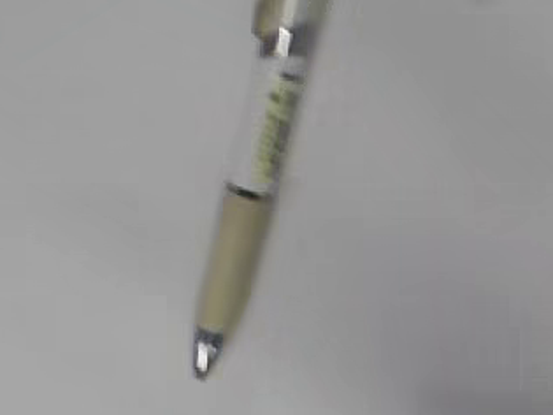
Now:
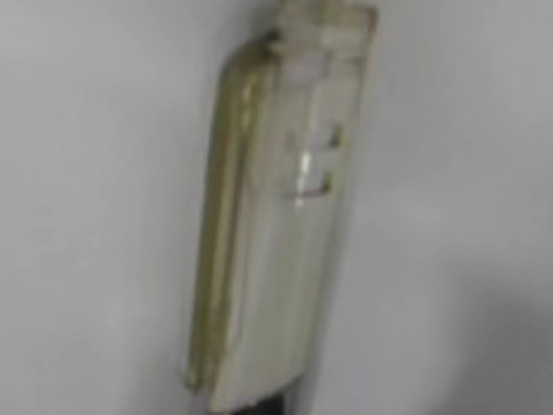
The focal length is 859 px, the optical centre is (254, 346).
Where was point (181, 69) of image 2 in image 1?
out of view
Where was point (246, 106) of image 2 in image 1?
out of view
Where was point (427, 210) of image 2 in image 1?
out of view
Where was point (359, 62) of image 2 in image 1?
out of view
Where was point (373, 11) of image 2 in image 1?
out of view
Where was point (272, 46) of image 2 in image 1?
out of view
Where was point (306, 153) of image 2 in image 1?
out of view
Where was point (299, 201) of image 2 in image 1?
out of view
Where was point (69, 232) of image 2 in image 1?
out of view
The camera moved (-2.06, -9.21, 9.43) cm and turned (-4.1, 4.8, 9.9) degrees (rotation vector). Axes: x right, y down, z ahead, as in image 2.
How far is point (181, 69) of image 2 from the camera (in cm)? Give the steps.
Same point in image 1: out of view, so can't triangulate
Depth ≈ 9.8 cm
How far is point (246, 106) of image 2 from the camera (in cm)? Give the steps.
Same point in image 1: out of view, so can't triangulate
Depth ≈ 9.2 cm
